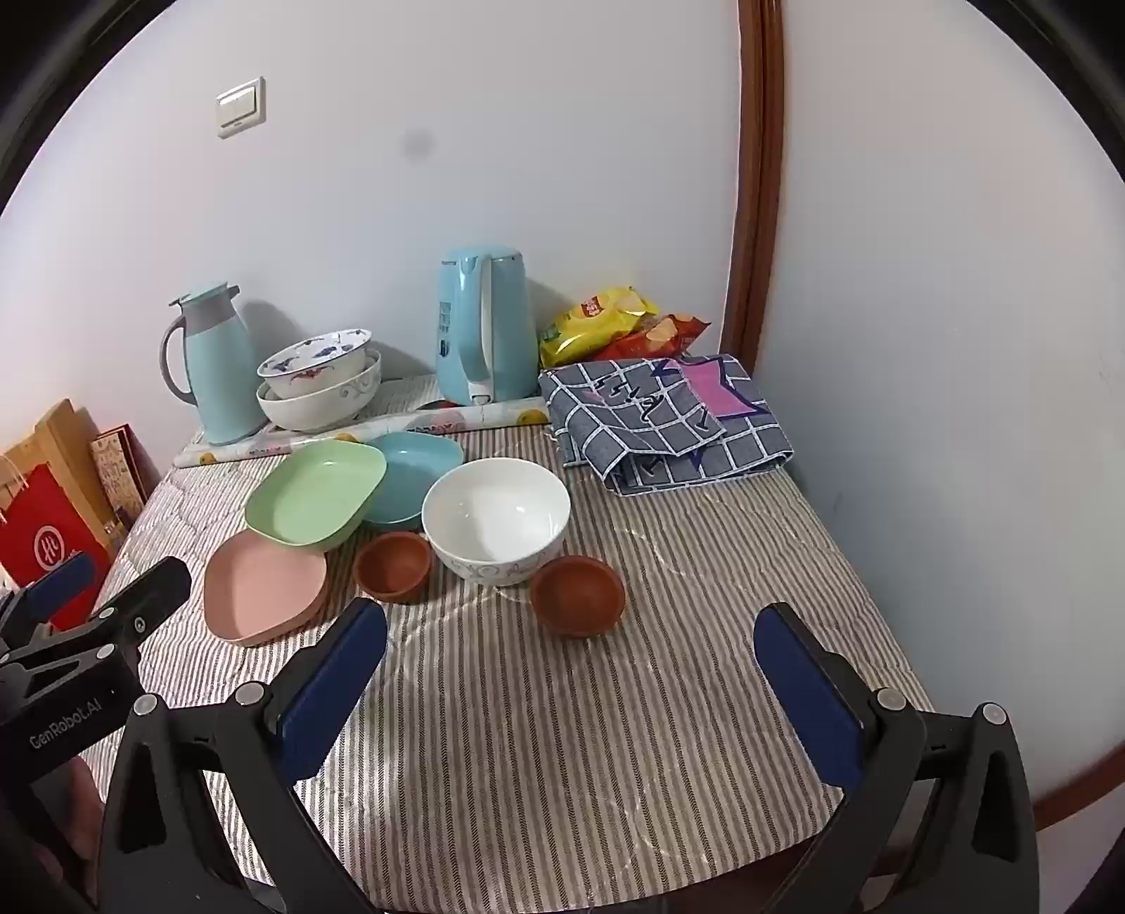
Query: Which half of the photo, right or left, would you crop off to keep the white dish at (314, 375)?
Result: Right
Query: Hit the white dish at (314, 375) from its right side, as seen in the image: would it move toward the picture's middle?
Result: No
